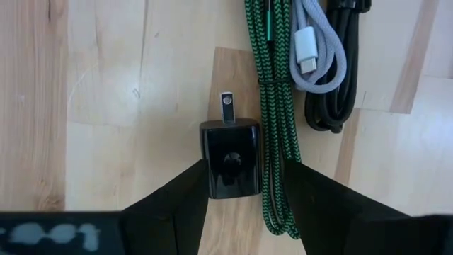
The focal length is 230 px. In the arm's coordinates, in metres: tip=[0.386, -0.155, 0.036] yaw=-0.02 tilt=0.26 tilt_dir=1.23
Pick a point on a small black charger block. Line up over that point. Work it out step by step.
Small black charger block: pixel (230, 162)
Going straight down, the gripper lands at: (246, 165)
Error right in the image ≈ -0.008 m
Error up in the image ≈ 0.002 m
Image right, in the arm's axes = (cos(yaw), sin(yaw)) = (cos(-0.02), sin(-0.02)) = (1.000, -0.020)
Image up, in the arm's axes = (-sin(yaw), cos(yaw)) = (0.020, 1.000)
Move = error right · image right + error up · image up = -0.008 · (1.000, -0.020) + 0.002 · (0.020, 1.000) = (-0.008, 0.002) m
New position = tip + move = (0.386, -0.155) + (-0.008, 0.002) = (0.378, -0.153) m
Distance to move = √((-0.008)² + 0.002²) = 0.008 m
Lined up before moving (within 0.02 m)? 0.008 < 0.02, so yes
